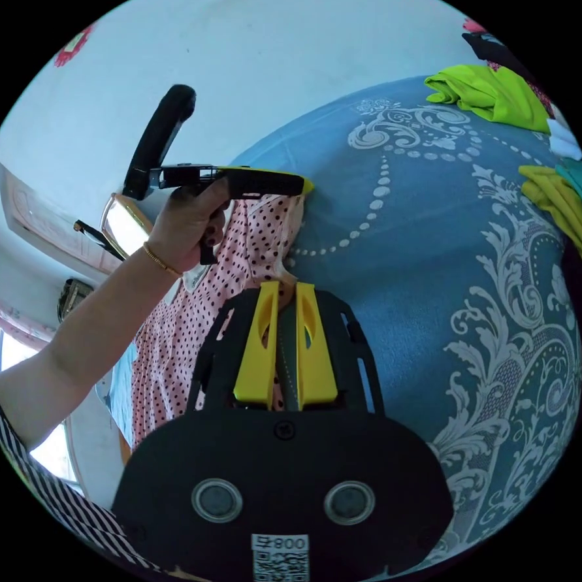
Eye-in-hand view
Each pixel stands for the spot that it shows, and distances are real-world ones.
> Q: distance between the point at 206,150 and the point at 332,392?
73.1cm.
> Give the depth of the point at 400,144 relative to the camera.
17.5cm.
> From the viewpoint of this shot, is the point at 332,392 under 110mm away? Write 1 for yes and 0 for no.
1
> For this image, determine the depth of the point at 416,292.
11.8cm.
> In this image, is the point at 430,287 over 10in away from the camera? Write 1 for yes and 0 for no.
0
